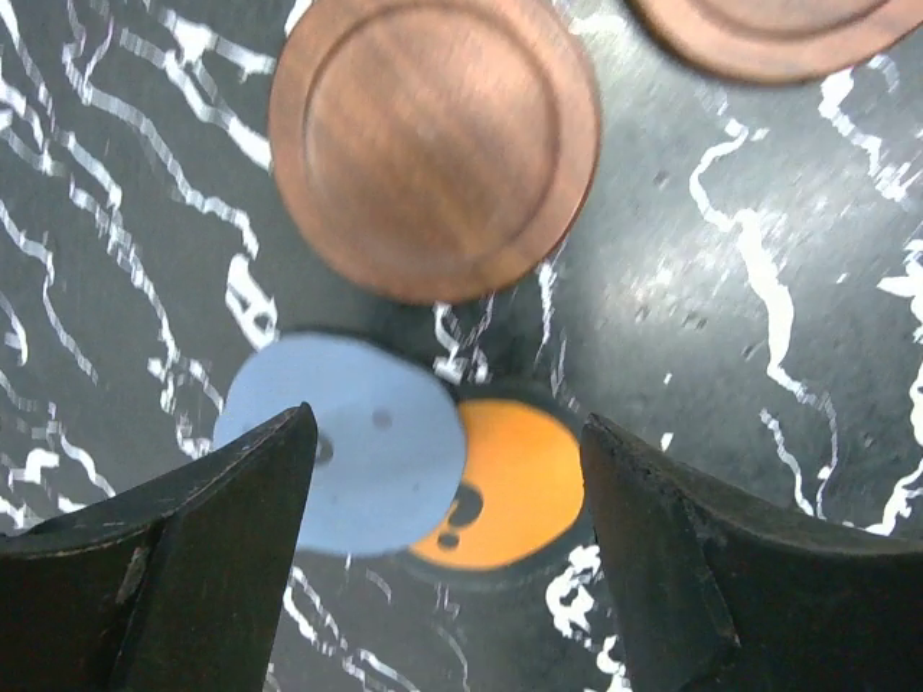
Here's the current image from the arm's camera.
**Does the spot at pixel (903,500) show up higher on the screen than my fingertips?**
no

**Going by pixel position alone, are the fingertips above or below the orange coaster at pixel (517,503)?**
above

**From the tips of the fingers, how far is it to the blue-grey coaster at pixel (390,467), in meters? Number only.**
0.046

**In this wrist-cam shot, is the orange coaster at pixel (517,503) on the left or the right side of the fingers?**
right

